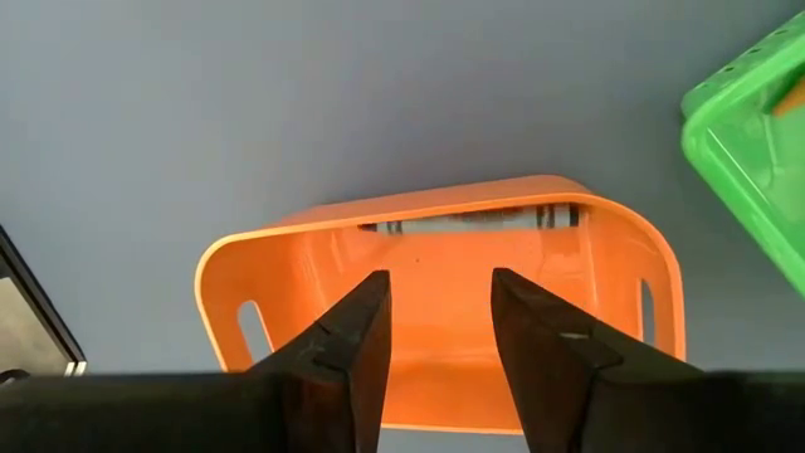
how far in front of the tool tip is the green basket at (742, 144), along the approach
[inches] Digits only.
Answer:
1.6
Compute the distance along the gripper's forward axis from the finger tips to the orange tray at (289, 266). [inches] Digits only.
Answer:
3.1
Looking through the gripper camera, what's the vertical distance between the gripper's aim line and the green basket? [inches] Digits only. Positive means down.
Answer:
-1.3
Relative to my fingertips, how far to the side is the orange tray? [inches] Digits only. Use signs: + is right.
Answer:
-2.5
Should the hand be moved left or right to match up with the green basket?
Answer:
right
